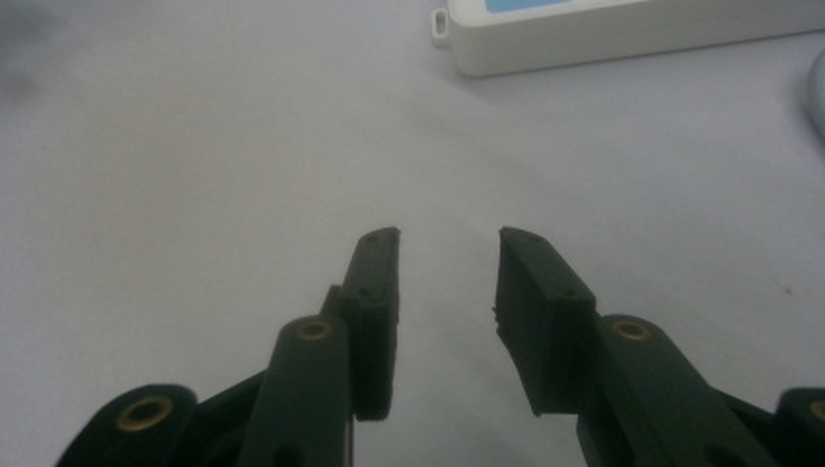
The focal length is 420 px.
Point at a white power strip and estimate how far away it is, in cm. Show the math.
Location: (508, 35)
Edge pixels: (432, 37), (761, 37)
Size in pixels = 761 - 432 = 329 px
True size ≈ 13.7 cm
Distance from the camera = focal length · true size / size in pixels = 420 · 13.7 / 329 = 17.5 cm
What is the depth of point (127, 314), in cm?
16.7
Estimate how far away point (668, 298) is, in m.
0.138
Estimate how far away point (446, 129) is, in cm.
18.1
